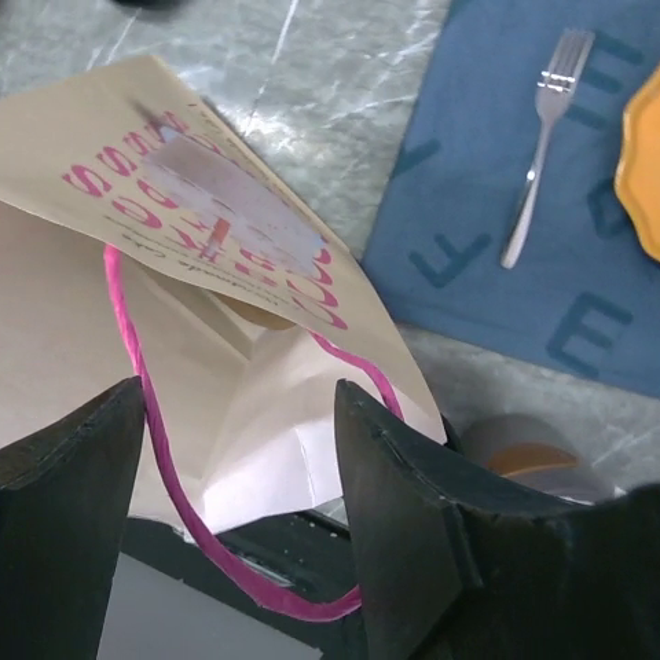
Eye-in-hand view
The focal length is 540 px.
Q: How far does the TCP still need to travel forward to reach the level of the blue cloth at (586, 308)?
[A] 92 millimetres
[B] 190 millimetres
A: B
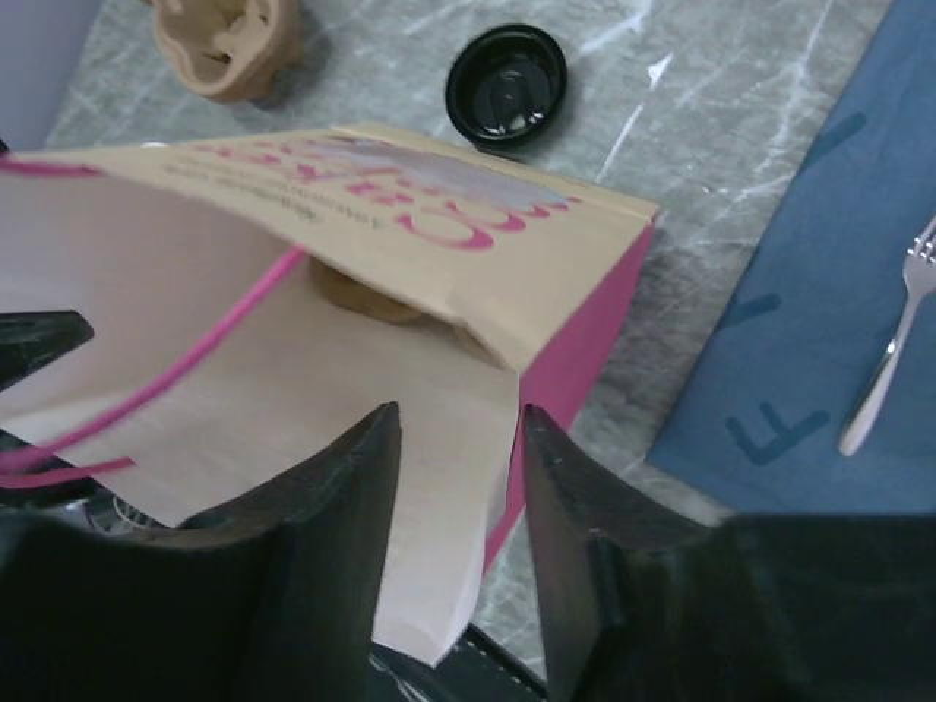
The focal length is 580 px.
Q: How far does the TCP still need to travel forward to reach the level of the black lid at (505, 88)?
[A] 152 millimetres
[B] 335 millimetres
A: B
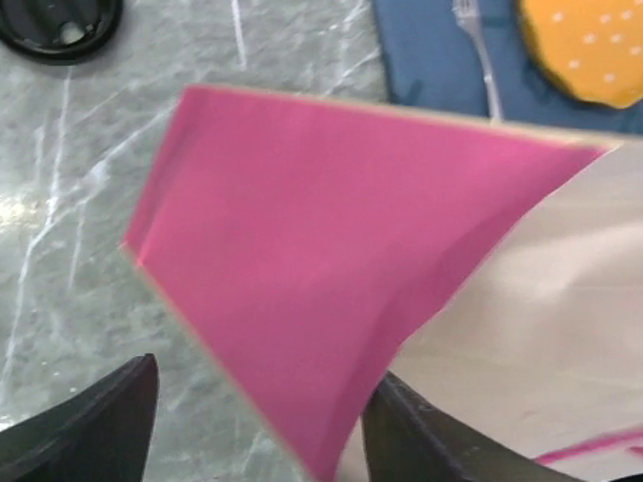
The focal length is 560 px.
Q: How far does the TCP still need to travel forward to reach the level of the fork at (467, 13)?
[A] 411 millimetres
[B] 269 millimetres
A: A
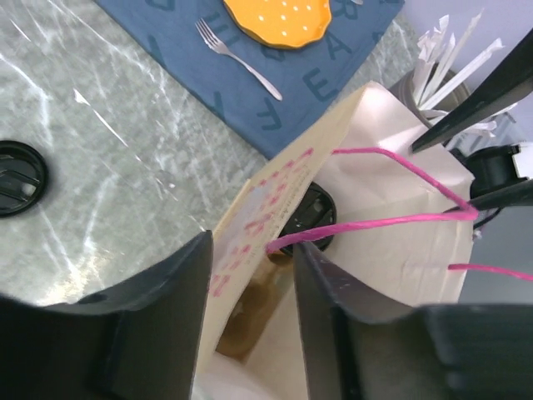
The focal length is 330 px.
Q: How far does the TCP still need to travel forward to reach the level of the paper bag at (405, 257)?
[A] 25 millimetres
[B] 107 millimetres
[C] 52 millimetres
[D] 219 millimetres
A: C
